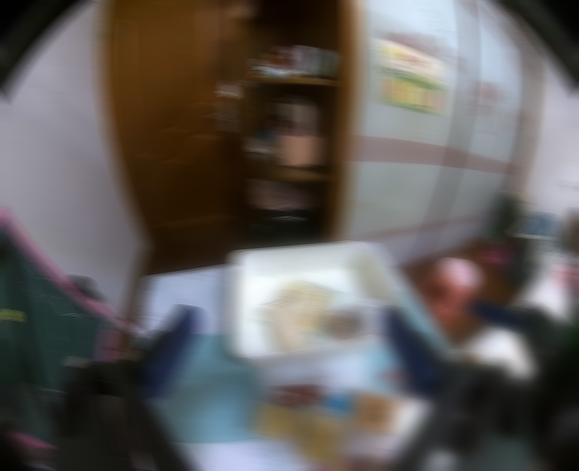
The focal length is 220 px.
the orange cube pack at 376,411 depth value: 25.0 centimetres
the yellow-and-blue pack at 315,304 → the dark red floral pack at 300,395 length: 18.4 centimetres
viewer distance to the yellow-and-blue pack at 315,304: 43.7 centimetres
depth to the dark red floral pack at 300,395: 31.5 centimetres
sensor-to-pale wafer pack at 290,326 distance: 39.9 centimetres
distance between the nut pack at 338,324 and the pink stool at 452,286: 100.5 centimetres
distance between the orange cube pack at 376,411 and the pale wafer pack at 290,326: 22.4 centimetres
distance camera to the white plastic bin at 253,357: 30.9 centimetres
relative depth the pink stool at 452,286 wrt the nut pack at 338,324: 57.1 centimetres
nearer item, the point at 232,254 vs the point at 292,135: the point at 292,135
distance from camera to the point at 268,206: 119.5 centimetres
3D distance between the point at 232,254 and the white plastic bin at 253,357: 130.7 centimetres
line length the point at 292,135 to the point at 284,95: 46.8 centimetres
